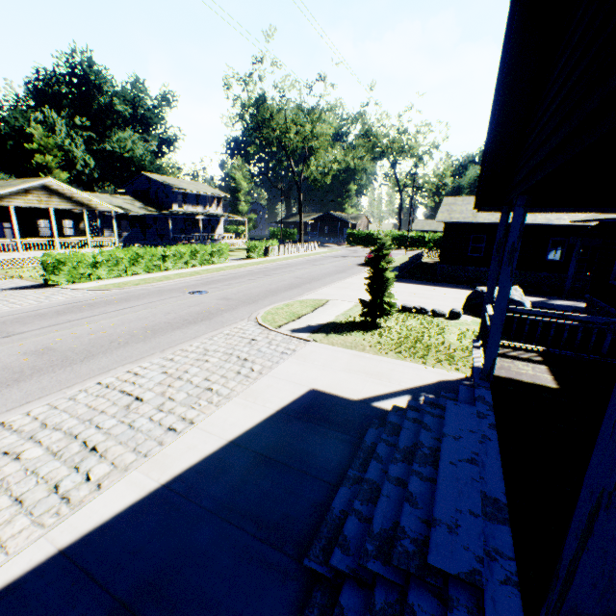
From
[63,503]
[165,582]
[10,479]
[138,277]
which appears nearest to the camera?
[165,582]

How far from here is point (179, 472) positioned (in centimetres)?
498

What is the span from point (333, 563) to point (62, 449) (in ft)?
16.3

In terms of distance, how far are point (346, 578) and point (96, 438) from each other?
4.90 metres

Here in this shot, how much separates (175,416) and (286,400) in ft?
7.70

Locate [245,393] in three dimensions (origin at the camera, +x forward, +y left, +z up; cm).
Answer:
(734, 148, -203)

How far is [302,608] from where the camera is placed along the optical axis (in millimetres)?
3266

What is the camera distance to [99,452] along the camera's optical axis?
5.28 meters

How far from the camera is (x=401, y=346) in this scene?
10578mm

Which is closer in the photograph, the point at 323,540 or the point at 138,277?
the point at 323,540

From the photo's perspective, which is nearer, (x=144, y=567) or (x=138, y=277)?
(x=144, y=567)

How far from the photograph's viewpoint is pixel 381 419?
6523 mm

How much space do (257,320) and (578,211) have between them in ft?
33.9

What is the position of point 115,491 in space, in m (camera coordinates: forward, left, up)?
(4.59, 2.87, -2.73)

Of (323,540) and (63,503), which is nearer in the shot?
(323,540)

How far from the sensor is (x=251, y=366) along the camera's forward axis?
866 cm

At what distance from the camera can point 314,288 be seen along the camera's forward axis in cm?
1944

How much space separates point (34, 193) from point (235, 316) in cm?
2272

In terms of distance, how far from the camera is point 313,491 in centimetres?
470

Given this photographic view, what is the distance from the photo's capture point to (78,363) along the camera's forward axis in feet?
27.9

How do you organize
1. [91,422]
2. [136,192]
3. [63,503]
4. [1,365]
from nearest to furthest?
[63,503]
[91,422]
[1,365]
[136,192]

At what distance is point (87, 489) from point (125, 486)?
530 mm

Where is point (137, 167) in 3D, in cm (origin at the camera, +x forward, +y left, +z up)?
(5684, 3153, 2585)
